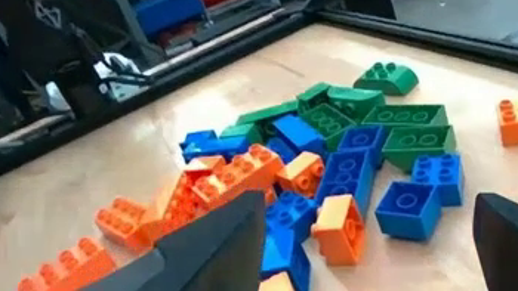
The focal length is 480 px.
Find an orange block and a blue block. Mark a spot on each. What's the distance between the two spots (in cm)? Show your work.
Orange block: at (339, 226), depth: about 28.9 cm
Blue block: at (409, 206), depth: about 30.1 cm
Difference across the image: about 4.5 cm
Depth difference = 30.1 - 28.9 = 1.2 cm
Total distance = sqrt(difference across the image^2 + depth difference^2) = sqrt(4.5^2 + 1.2^2) = 4.7 cm
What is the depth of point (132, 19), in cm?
305.6
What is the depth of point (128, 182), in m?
0.503
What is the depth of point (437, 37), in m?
0.538
